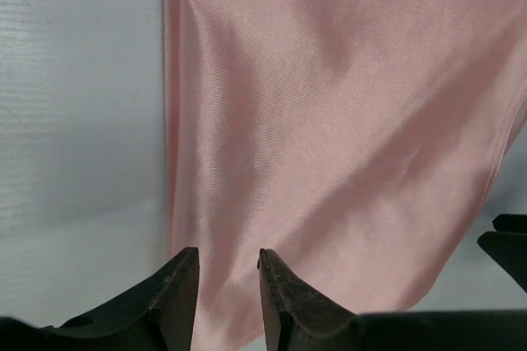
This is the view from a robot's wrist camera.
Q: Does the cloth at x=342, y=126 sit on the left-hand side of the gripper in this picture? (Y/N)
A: N.
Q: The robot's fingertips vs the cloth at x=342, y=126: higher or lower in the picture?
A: Lower.
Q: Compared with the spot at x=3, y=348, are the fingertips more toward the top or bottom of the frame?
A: Top.
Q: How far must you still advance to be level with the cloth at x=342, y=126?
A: 7.9 centimetres.
